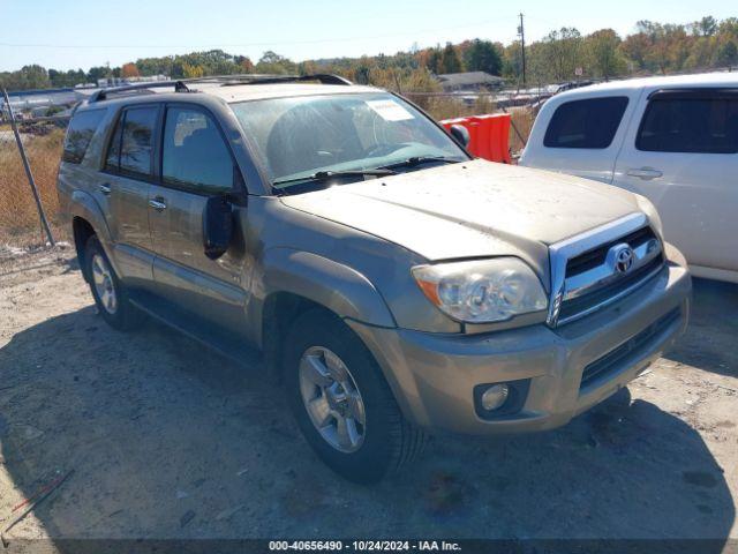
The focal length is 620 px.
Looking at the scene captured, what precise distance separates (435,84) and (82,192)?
61.1 ft

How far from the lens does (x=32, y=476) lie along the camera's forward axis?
11.2 ft

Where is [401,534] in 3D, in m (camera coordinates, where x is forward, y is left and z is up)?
(2.70, -0.14, -1.12)

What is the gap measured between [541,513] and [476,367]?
2.90 feet

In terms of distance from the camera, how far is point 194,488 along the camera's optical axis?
3150 mm

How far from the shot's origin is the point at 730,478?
291 centimetres

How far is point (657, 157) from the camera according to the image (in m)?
4.93

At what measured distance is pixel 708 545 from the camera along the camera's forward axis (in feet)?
8.25

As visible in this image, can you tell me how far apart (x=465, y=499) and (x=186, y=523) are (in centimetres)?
131

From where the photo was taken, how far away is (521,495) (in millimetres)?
2902

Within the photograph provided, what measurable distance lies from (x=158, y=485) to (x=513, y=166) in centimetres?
278

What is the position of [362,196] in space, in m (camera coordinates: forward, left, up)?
(3.10, 0.03, 0.40)

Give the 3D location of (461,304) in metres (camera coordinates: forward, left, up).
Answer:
(2.43, -0.36, -0.11)

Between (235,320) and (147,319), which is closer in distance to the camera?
(235,320)

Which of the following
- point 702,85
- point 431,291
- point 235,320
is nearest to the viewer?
point 431,291

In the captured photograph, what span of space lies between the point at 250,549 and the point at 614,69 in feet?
157

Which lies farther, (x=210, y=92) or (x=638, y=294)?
(x=210, y=92)

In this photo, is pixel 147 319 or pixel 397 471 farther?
pixel 147 319

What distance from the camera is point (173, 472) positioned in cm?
330

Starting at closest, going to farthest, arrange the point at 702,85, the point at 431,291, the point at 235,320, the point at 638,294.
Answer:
the point at 431,291 → the point at 638,294 → the point at 235,320 → the point at 702,85

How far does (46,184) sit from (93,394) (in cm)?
716

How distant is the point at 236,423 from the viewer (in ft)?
12.3

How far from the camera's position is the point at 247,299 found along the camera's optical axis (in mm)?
3305
